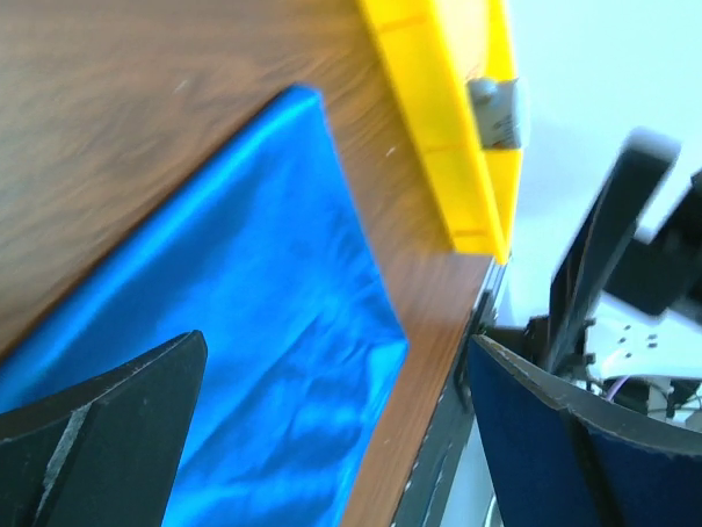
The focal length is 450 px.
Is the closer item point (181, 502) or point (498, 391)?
point (498, 391)

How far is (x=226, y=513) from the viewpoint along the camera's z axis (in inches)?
8.56

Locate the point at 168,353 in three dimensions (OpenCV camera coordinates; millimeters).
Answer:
(-49, 24, 121)

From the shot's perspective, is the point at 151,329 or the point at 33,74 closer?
the point at 33,74

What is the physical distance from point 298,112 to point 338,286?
0.378ft

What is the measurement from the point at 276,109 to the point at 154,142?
0.260ft

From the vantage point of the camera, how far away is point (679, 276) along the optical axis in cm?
22.2

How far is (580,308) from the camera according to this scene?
218 mm

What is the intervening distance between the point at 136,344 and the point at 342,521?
8.86 inches

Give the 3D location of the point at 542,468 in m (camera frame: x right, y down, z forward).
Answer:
(0.038, 0.041, 0.088)

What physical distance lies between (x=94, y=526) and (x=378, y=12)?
357mm

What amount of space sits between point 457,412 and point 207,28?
0.502 metres

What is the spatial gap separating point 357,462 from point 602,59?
2.108 feet

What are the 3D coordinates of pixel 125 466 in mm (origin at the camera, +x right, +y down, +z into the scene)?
(-49, 44, 98)

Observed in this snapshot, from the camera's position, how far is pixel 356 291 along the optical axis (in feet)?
1.079

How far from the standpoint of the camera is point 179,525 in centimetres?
19.2

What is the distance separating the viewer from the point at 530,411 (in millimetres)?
94

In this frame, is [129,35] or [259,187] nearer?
[129,35]

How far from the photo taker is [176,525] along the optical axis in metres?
0.191

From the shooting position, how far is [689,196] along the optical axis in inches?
7.99

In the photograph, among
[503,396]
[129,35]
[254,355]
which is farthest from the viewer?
[254,355]

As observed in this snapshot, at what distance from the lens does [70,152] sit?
0.158 m

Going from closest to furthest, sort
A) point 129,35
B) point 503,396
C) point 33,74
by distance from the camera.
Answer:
1. point 503,396
2. point 33,74
3. point 129,35
